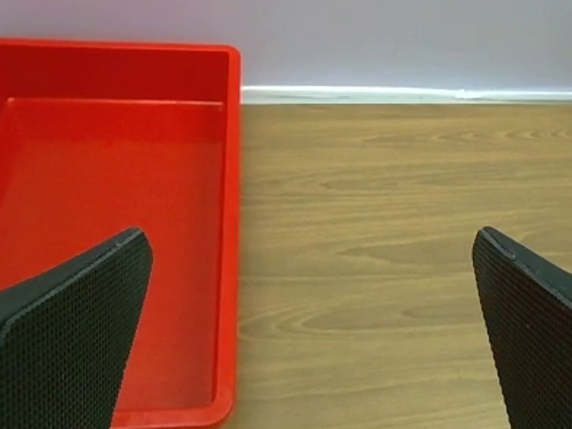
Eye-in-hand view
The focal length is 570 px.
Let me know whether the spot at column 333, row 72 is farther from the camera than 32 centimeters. Yes
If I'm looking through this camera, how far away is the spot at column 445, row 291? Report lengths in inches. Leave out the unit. 22.0
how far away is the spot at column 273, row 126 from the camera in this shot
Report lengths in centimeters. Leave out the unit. 69.9
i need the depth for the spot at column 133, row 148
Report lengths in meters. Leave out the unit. 0.658
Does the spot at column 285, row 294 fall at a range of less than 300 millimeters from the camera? No
